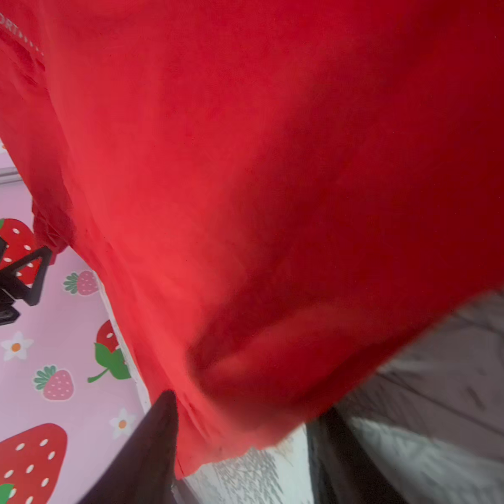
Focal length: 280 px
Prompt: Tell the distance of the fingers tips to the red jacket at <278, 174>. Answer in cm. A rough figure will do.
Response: 7 centimetres.

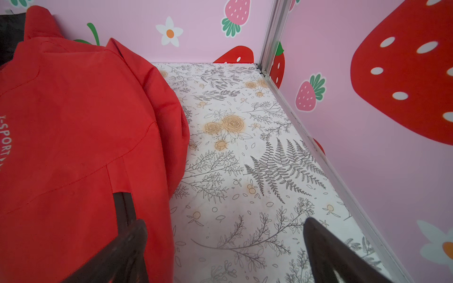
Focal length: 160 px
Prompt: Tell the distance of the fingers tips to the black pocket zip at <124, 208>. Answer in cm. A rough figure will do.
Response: 12 centimetres.

